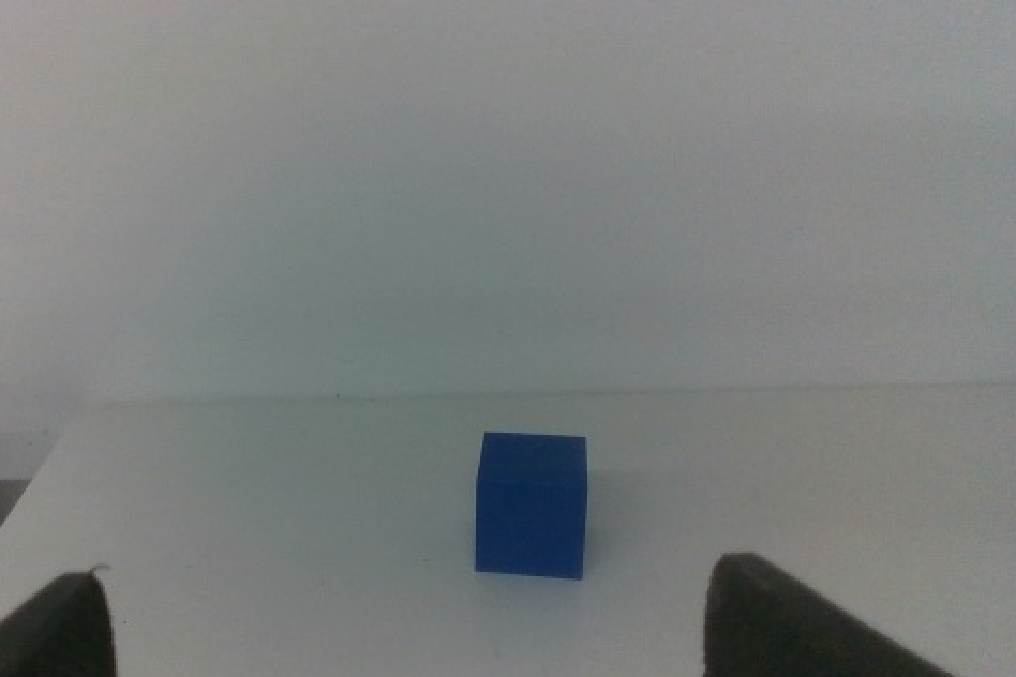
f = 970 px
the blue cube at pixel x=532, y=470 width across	49 millimetres
